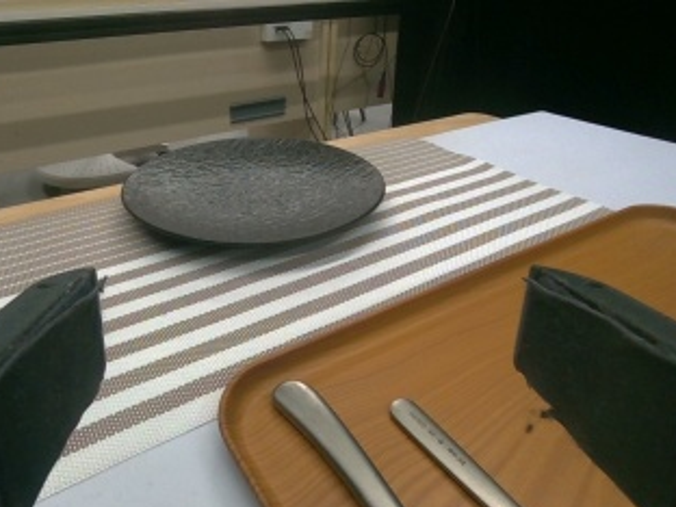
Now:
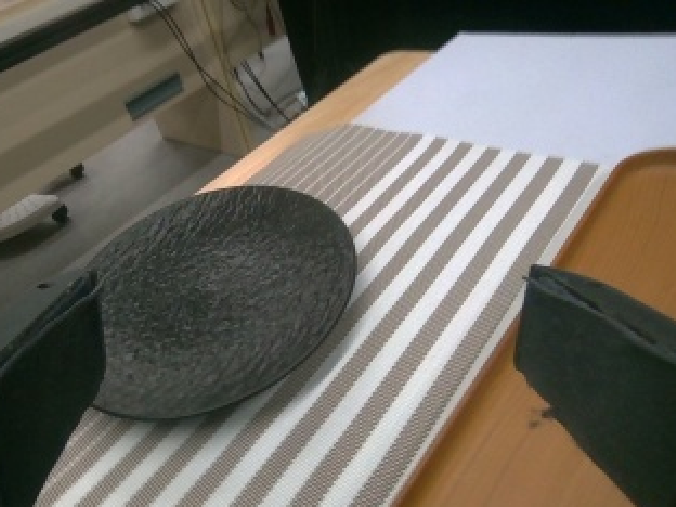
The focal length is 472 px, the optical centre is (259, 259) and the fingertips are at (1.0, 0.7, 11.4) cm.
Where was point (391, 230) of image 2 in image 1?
[417, 204]
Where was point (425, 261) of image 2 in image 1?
[435, 227]
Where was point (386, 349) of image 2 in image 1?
[377, 265]
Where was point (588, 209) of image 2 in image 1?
[585, 225]
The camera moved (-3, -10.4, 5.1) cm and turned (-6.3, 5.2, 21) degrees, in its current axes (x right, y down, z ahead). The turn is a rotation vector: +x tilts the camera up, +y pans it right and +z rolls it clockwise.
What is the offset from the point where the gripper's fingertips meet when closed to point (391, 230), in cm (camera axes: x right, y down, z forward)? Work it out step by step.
Same point in image 1: (417, 204)
Lens distortion: small
With the camera's turn undone = (417, 204) rotated by (6.3, -5.2, -21) degrees = (335, 108)
Parallax in y = 108 - 230 = -122 px
Pixels from centre = 108 - 259 = -151 px
Depth = (focal length × move down - pixels from centre × move ahead) / parallax = (472 × (-10.4) - (-151) × 5.1) / (-122) = (-4908.8 - (-770.1)) / (-122) = -4138.7 / (-122) = 33.9 cm
Right of the camera = (x - centre x) × depth / focal length = (391 - 259) × 33.9 / 472 = 9.5 cm
Down from the camera = (y - centre y) × depth / focal length = (230 - 259) × 33.9 / 472 = -2.1 cm
Offset = (right, down, depth) - fingertips = (9.5, -2.1, 33.9) - (1.0, 0.7, 11.4) = (8.5, -2.8, 22.5) cm
Is that point where the fingertips would close? no
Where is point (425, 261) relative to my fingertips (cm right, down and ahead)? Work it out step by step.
Same point in image 1: (435, 227)
Lens distortion: small
With the camera's turn undone = (435, 227) rotated by (6.3, -5.2, -21) degrees = (359, 124)
Parallax in y = 124 - 261 = -137 px
Pixels from centre = 124 - 259 = -135 px
Depth = (focal length × move down - pixels from centre × move ahead) / parallax = (472 × (-10.4) - (-135) × 5.1) / (-137) = (-4908.8 - (-688.5)) / (-137) = -4220.3 / (-137) = 30.8 cm
Right of the camera = (x - centre x) × depth / focal length = (425 - 259) × 30.8 / 472 = 10.8 cm
Down from the camera = (y - centre y) × depth / focal length = (261 - 259) × 30.8 / 472 = 0.1 cm
Offset = (right, down, depth) - fingertips = (10.8, 0.1, 30.8) - (1.0, 0.7, 11.4) = (9.8, -0.6, 19.4) cm
Is that point where the fingertips would close? no
